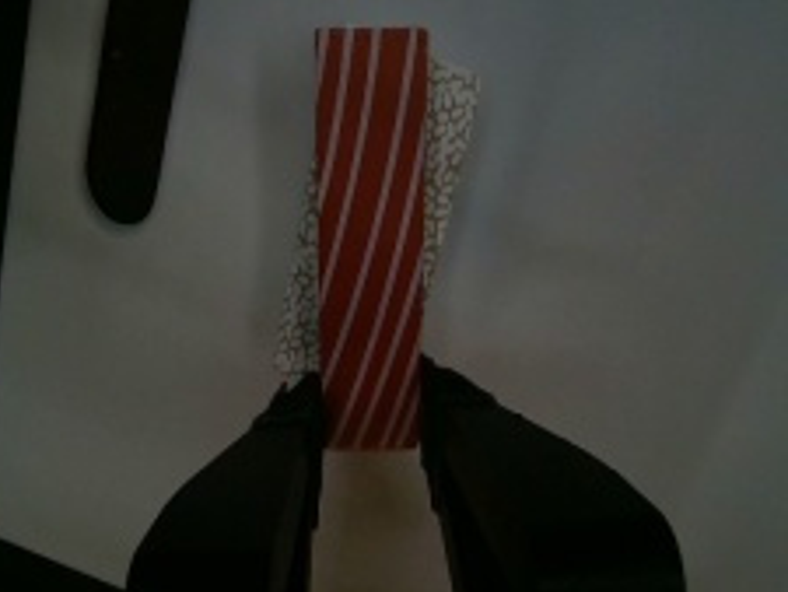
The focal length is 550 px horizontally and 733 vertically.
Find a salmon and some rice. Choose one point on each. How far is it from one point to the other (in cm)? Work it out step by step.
Salmon: pixel (369, 215), depth ≈ 12.9 cm
Rice: pixel (443, 180), depth ≈ 14.3 cm
Offset in the image plane ≈ 2.2 cm
Depth offset = 14.3 - 12.9 = 1.4 cm
Straight-line distance = √(offset in the image plane² + depth offset²) = √(2.2² + 1.4²) = 2.6 cm
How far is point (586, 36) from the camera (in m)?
0.15
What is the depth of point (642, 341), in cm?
16.8
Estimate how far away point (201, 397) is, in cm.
18.1
